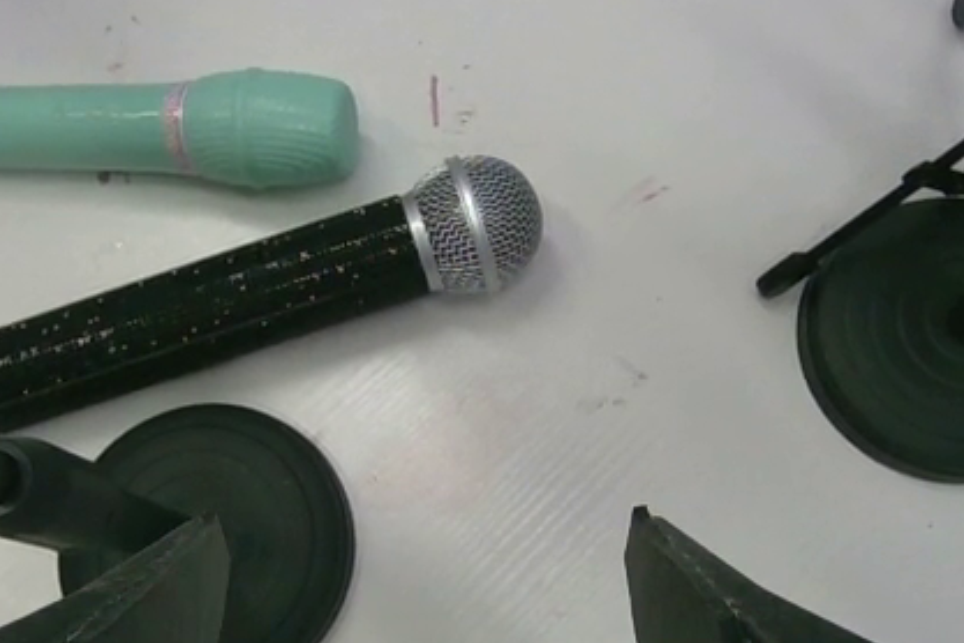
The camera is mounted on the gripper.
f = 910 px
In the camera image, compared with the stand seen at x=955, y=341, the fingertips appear lower.
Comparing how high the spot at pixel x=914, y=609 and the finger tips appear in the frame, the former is lower.
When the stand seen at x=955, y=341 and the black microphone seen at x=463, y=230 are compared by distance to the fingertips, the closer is the black microphone.
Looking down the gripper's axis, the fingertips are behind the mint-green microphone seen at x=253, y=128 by 22.4 cm.
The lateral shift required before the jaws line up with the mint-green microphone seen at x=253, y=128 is 7.1 cm to the left.
